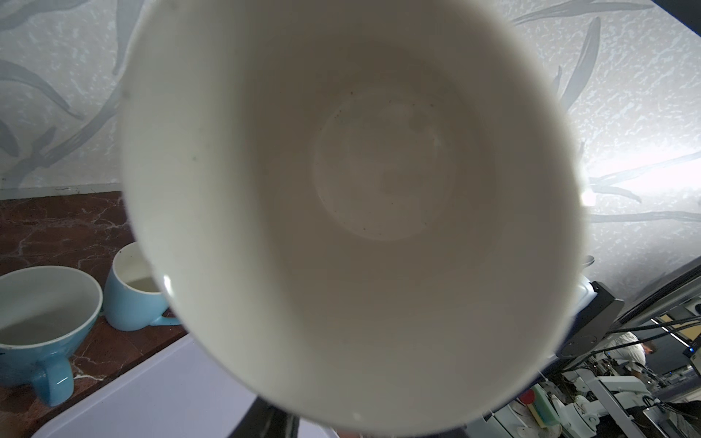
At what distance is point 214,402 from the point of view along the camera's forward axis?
35.4cm

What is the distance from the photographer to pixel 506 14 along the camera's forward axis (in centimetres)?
63.3

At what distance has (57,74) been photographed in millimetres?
349

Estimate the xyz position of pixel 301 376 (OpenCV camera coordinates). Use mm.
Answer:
(-12, 38, 63)

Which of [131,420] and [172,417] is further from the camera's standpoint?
[172,417]

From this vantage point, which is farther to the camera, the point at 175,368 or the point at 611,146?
the point at 611,146

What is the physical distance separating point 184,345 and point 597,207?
0.950 meters

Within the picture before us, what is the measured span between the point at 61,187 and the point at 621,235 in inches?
48.02

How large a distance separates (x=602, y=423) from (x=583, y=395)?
0.094 meters

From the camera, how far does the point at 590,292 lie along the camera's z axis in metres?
0.320

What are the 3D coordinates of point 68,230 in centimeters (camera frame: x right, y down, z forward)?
(-44.0, 1.8, 38.5)

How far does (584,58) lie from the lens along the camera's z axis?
59.2 centimetres

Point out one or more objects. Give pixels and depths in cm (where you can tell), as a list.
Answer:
- mug [379, 171]
- wide blue cup [42, 314]
- small blue cup [133, 300]: 30.1 cm

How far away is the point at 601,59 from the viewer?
0.581 metres

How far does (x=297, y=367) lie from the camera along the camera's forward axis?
6.5 cm

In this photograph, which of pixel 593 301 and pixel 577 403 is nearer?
pixel 593 301

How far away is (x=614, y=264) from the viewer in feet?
2.093

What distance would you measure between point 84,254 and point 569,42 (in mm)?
1068
